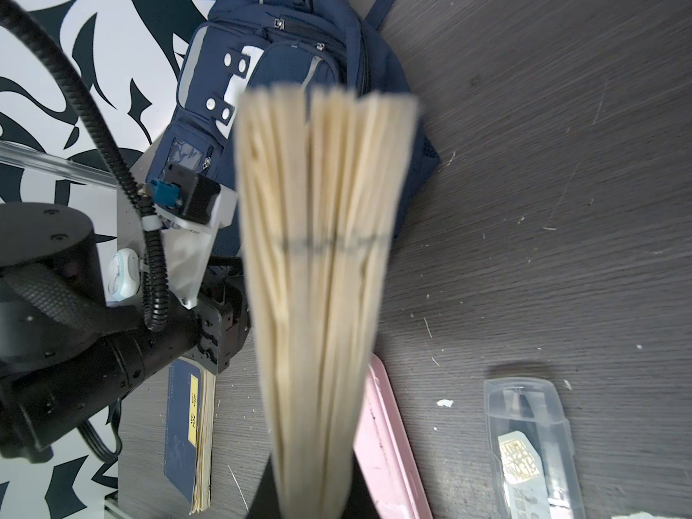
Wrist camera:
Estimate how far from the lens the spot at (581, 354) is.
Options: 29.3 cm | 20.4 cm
20.4 cm
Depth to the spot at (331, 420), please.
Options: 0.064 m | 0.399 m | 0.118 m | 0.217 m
0.064 m
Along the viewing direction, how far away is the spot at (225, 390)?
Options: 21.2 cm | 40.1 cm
40.1 cm
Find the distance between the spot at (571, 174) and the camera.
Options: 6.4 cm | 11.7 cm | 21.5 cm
21.5 cm
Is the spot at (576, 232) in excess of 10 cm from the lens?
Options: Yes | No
Yes
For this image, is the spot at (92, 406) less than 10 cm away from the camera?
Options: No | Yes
No
